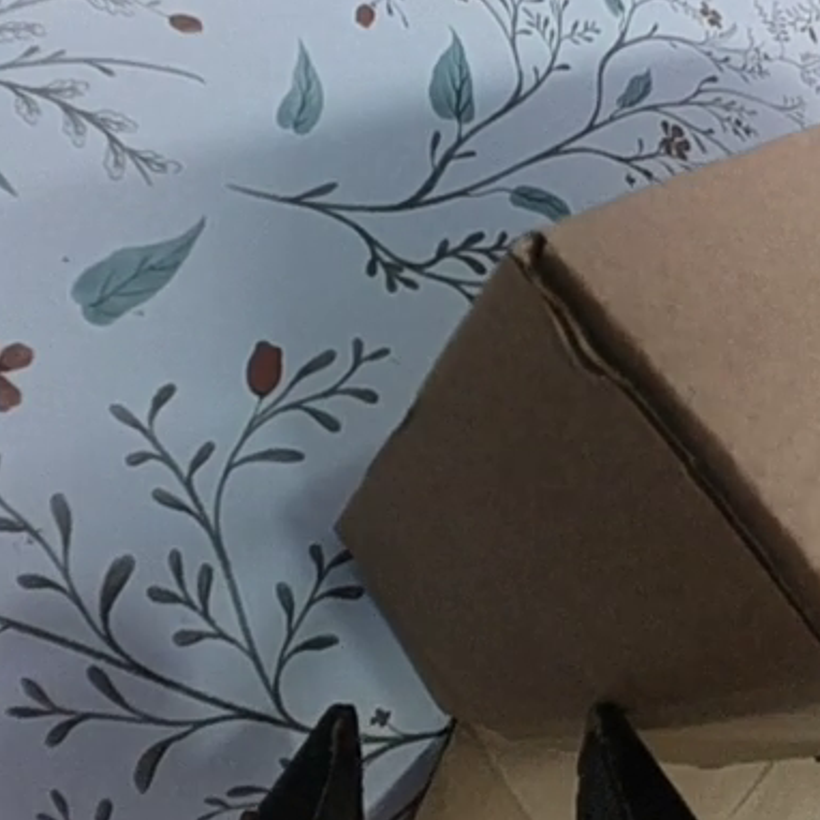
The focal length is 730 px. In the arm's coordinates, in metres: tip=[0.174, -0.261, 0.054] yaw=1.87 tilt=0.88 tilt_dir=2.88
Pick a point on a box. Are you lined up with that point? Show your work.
Box: at (662, 490)
Spot straight below the gripper: (330, 685)
Offset right in the image ~ -0.006 m, ignoring height (the point only appears right of the landing spot because of the viewpoint)
Offset up in the image ~ 0.031 m
Image right, in the arm's axes = (cos(yaw), sin(yaw)) = (cos(1.87), sin(1.87)) = (-0.295, 0.956)
Image up, in the arm's axes = (-sin(yaw), cos(yaw)) = (-0.956, -0.295)
Move = offset right * image right + offset up * image up = -0.006 * (-0.295, 0.956) + 0.031 * (-0.956, -0.295) = (-0.028, -0.015) m
New position = tip + move = (0.174, -0.261) + (-0.028, -0.015) = (0.146, -0.276) m
Length of the move = sqrt((-0.028)**2 + (-0.015)**2) = 0.032 m
Lined up (within 0.02 m)? 0.032 >= 0.02, so no
